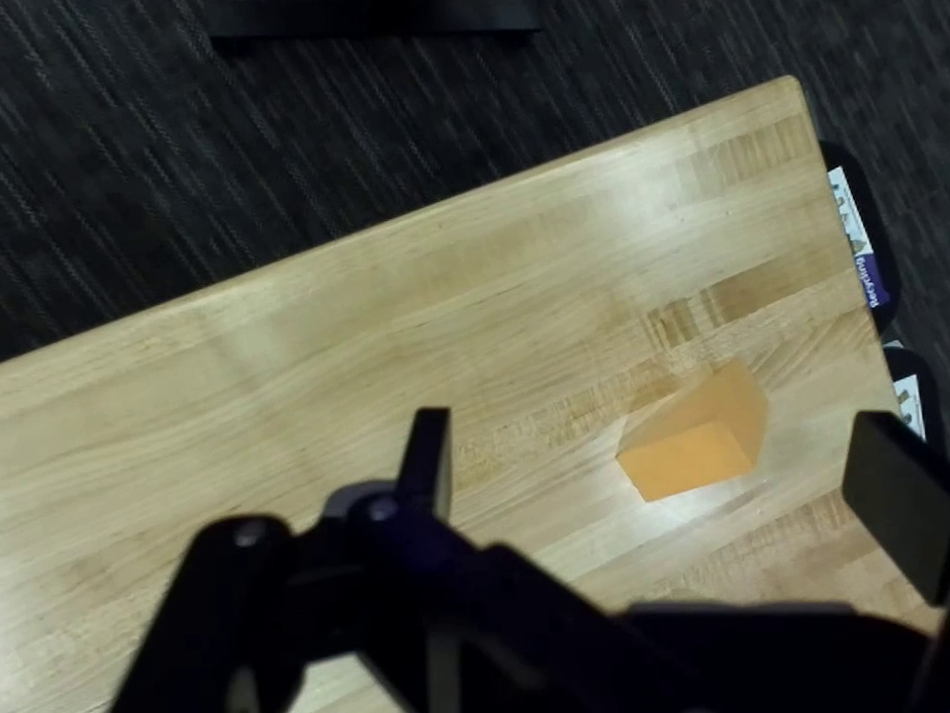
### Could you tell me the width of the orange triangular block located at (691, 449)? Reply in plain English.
Close to 0.058 meters.

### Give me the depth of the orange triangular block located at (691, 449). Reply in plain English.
Looks like 0.429 meters.

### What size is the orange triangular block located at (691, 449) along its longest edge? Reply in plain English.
My estimate is 0.099 meters.

